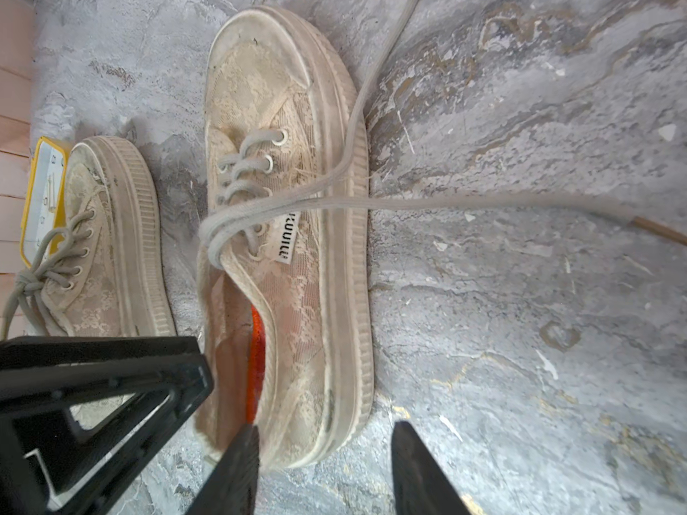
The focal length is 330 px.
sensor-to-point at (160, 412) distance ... 13.1 cm
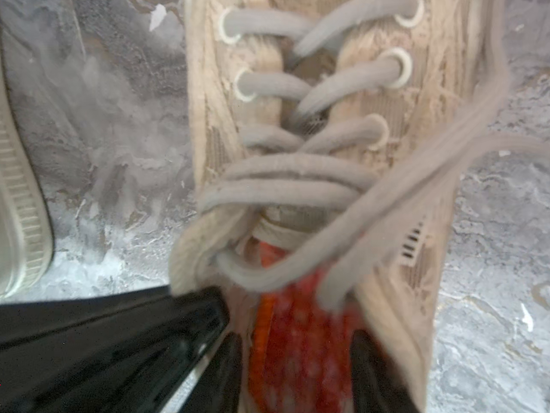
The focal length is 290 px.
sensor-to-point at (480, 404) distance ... 14.1 cm
